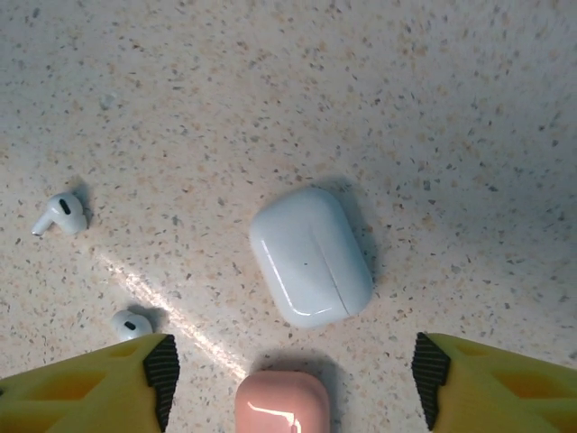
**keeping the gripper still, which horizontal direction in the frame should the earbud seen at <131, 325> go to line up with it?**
Right.

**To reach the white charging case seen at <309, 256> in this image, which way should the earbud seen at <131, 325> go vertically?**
Up.

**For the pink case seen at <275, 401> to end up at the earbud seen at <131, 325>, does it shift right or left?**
Left.

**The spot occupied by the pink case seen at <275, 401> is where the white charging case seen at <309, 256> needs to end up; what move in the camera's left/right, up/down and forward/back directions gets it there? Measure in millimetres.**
15 mm to the left, then 65 mm down, then 6 mm forward.

